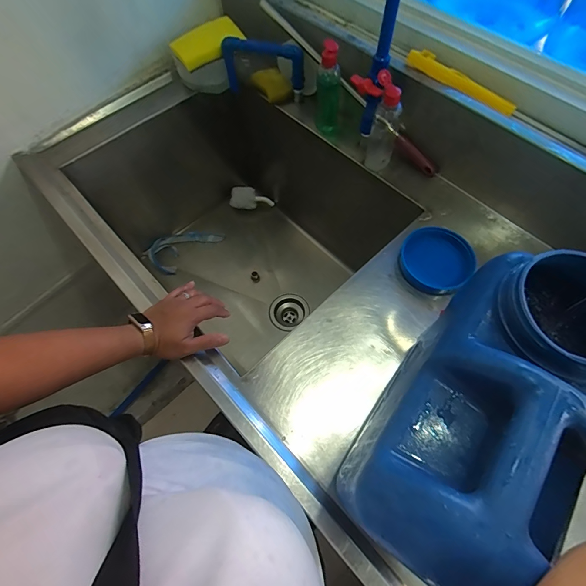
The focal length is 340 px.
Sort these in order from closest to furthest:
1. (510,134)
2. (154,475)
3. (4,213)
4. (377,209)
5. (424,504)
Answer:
1. (424,504)
2. (154,475)
3. (510,134)
4. (4,213)
5. (377,209)

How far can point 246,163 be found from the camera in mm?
1050

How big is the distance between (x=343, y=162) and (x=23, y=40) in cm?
78.9

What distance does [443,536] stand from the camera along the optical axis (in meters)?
0.231

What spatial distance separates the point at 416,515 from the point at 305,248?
100.5cm

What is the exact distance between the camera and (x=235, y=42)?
734mm

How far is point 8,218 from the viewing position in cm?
86.2

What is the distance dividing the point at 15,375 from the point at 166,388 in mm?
1049

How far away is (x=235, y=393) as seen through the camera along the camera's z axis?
0.513 meters

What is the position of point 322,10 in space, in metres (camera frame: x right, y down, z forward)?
(0.064, -0.612, 0.746)

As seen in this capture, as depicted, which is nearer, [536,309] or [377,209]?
[536,309]

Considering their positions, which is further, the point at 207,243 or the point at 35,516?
the point at 207,243

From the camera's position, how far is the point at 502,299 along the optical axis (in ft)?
1.064

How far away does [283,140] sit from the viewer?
3.384 ft

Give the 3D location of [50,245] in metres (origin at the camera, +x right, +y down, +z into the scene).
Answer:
(-0.663, -0.129, 0.944)

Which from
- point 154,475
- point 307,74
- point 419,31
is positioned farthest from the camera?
point 307,74

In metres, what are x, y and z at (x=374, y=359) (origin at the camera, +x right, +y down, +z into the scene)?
(0.127, 0.105, 0.539)

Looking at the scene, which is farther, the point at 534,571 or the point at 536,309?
the point at 536,309

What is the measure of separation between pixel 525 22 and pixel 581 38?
103mm

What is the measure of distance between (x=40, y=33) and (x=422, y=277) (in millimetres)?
849

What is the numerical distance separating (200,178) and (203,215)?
0.140m

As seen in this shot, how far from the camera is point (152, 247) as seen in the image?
1044 mm

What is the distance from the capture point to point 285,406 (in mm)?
513
